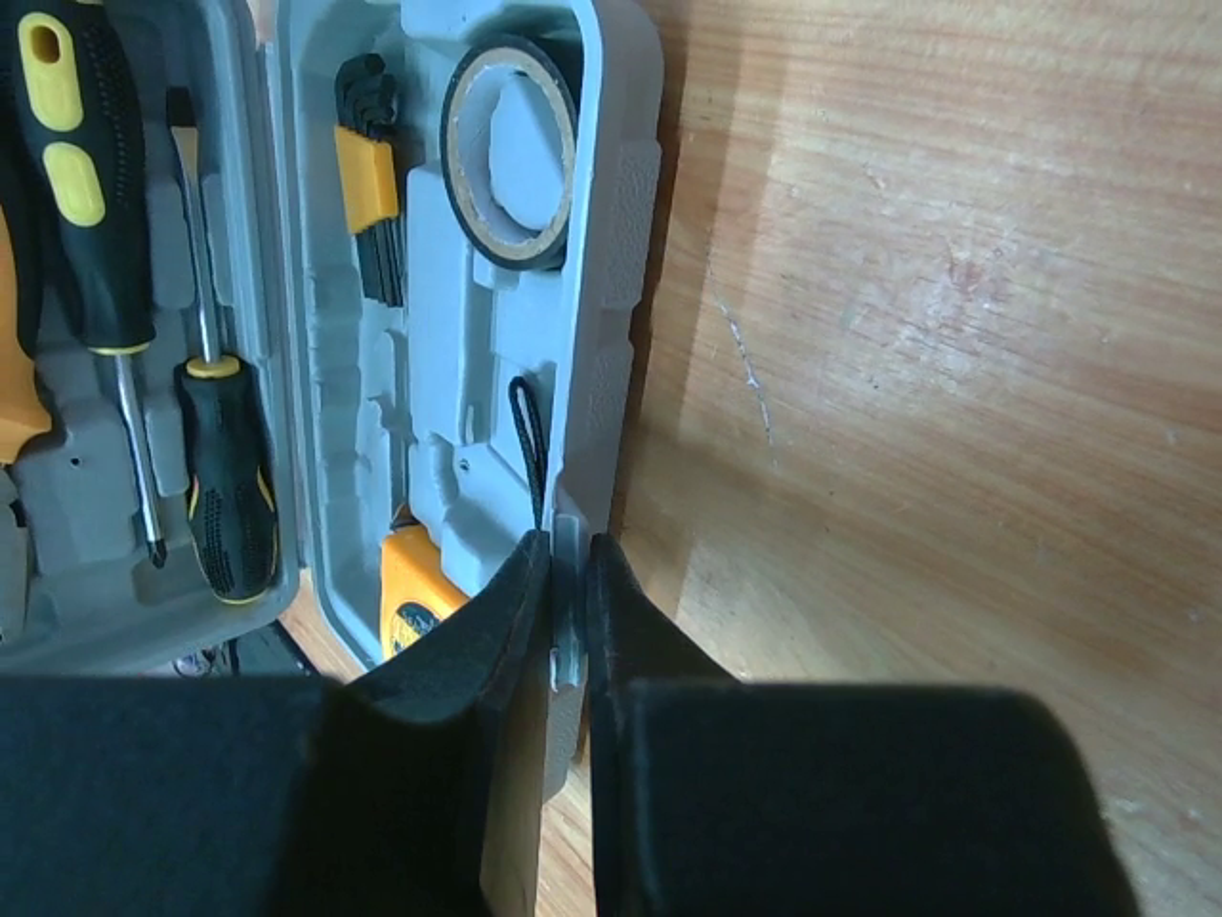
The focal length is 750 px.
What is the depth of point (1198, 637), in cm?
9.5
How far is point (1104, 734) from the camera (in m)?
0.107
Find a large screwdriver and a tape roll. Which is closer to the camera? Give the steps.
Large screwdriver: at (79, 104), depth: about 16.8 cm
Tape roll: at (510, 109), depth: about 14.3 cm
Depths: 14.3 < 16.8
Closer to the camera: tape roll
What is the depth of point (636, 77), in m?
0.120
